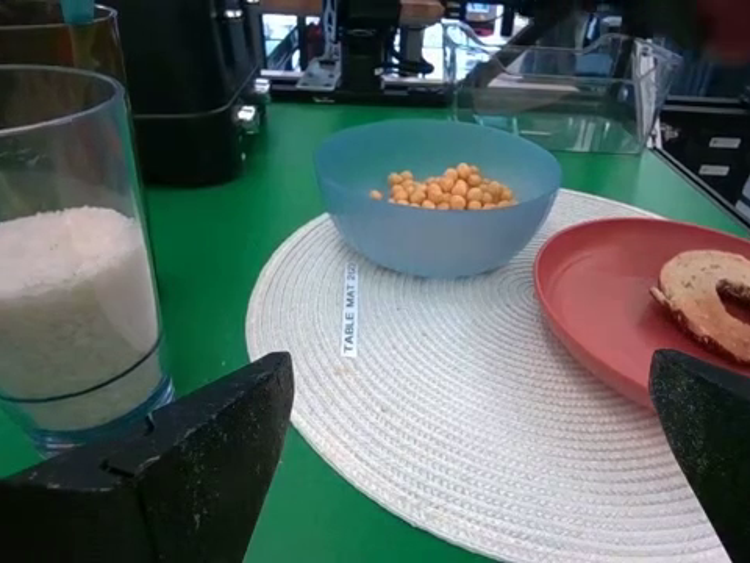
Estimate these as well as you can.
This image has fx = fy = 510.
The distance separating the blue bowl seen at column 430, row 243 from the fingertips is 204 millimetres.
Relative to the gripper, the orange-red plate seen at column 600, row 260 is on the right.
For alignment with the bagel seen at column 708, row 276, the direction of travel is right.
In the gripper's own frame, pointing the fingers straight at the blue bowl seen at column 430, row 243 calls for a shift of 9 millimetres to the left and 25 millimetres down.
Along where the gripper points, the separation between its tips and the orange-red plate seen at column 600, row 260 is 250 millimetres.
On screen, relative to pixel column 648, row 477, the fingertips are higher.
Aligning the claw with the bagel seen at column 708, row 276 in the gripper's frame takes 171 millimetres to the right and 49 millimetres down.
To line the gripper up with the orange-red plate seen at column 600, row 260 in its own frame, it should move 113 millimetres to the right and 51 millimetres down.
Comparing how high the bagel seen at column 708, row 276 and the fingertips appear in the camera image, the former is higher.
